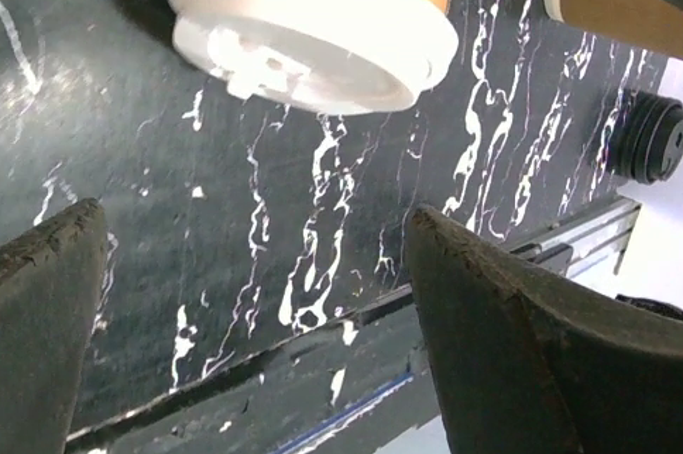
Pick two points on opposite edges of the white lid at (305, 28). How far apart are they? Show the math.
Actual size ≈ 8.2 cm
Opposite edges: (171, 4), (452, 56)
Size in the image = √((452 - 171)² + (56 - 4)²) = 286 px
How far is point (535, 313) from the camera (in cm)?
8.2
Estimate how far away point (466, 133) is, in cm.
38.1
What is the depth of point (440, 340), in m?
0.12
